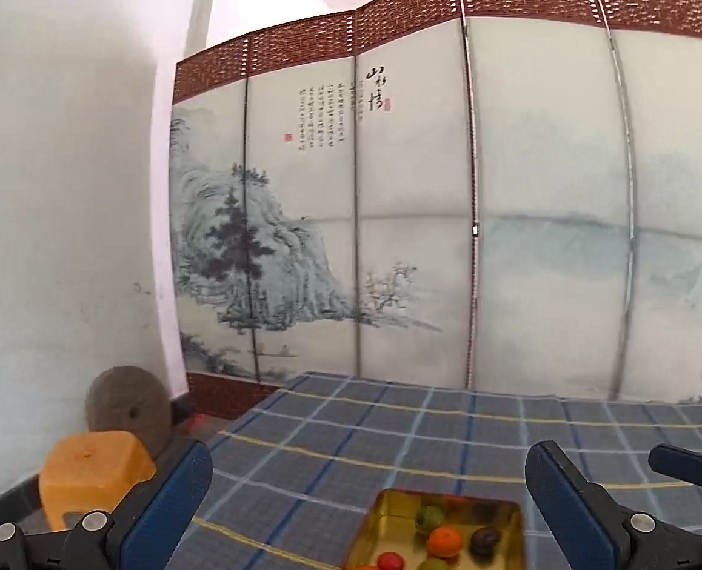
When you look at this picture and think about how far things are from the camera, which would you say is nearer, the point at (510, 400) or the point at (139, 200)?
point at (510, 400)
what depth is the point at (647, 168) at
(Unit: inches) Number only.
32.0
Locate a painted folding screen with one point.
(487, 195)
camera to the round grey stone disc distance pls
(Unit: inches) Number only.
56.0
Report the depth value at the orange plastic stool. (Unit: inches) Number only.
27.2
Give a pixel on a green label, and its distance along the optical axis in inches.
not in frame
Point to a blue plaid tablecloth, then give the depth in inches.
(426, 437), 23.8 inches
